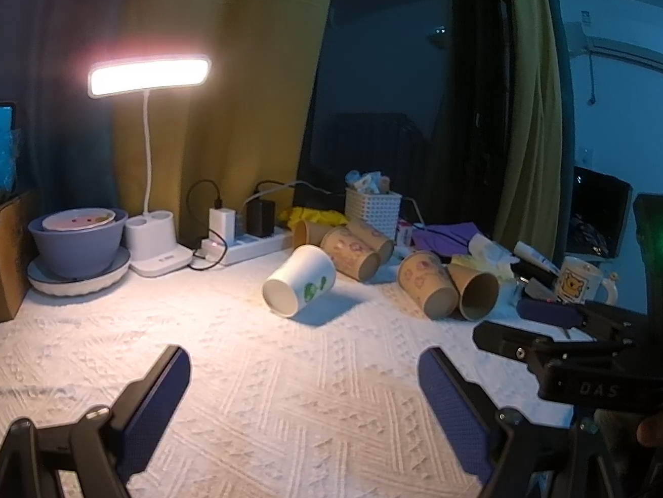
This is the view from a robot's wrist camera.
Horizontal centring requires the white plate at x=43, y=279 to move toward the right.
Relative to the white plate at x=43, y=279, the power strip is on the right in the image.
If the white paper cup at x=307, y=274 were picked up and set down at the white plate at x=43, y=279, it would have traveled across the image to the left.
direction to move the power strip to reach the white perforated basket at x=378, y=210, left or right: right
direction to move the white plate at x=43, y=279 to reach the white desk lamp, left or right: right
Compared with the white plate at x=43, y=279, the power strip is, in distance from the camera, farther.
